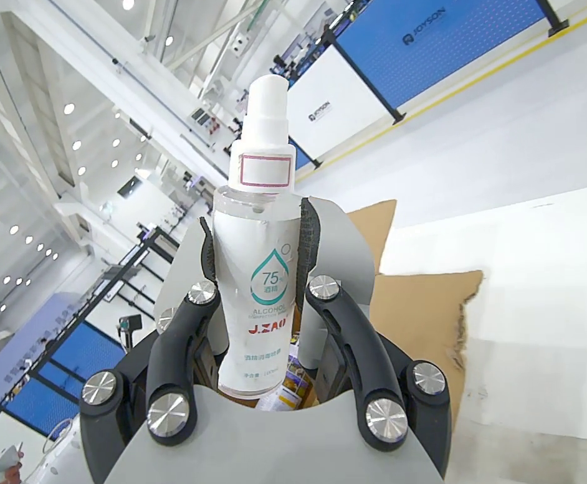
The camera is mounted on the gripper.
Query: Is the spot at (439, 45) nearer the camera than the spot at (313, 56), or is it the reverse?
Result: The spot at (439, 45) and the spot at (313, 56) differ in depth, and the closer of them is the spot at (439, 45).
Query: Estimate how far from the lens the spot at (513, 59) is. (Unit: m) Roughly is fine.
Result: The distance from the camera to the spot at (513, 59) is 2.1 meters.
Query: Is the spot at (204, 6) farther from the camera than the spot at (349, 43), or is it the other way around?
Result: Between the spot at (204, 6) and the spot at (349, 43), the object deeper in the scene is the spot at (204, 6).
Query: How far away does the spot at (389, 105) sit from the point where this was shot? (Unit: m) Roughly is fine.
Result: The spot at (389, 105) appears at a camera distance of 3.1 meters.
